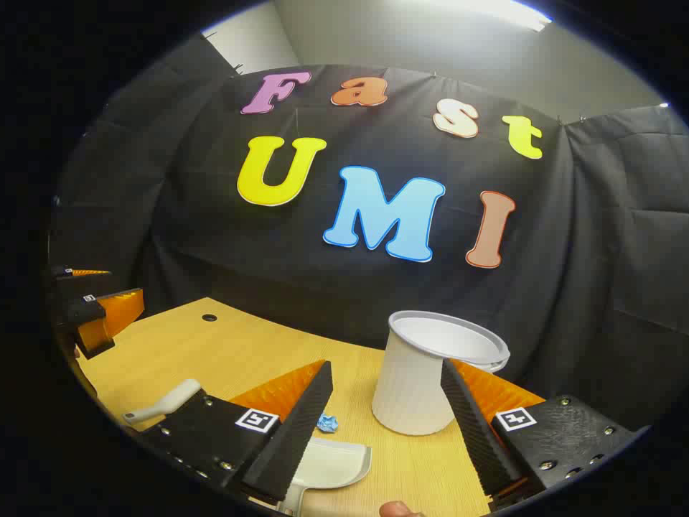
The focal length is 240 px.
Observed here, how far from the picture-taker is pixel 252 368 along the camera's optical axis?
0.426m

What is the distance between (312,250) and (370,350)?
402 millimetres

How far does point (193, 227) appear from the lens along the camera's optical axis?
79.2 centimetres

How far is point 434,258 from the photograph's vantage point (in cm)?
72.2

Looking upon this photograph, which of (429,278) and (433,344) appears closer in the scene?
(433,344)

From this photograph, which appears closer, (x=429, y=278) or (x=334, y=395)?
(x=334, y=395)

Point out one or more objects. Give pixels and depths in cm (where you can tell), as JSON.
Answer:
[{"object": "dustpan", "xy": [330, 465]}, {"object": "scrap", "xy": [328, 424], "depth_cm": 28.4}]

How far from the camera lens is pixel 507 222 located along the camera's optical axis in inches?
27.22

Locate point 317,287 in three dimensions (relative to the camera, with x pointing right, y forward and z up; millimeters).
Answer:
(-92, 762, -109)

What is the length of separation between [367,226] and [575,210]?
89.1 cm

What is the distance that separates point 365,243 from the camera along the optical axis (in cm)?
74.6

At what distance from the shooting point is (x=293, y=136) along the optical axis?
2.599 feet

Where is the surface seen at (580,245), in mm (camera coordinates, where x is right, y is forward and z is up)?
(898, 533, 67)

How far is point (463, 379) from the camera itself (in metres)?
0.101

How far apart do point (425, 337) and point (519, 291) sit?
0.587 meters

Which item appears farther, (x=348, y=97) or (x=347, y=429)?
(x=348, y=97)

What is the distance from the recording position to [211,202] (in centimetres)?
79.3

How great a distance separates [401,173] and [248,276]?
692 millimetres
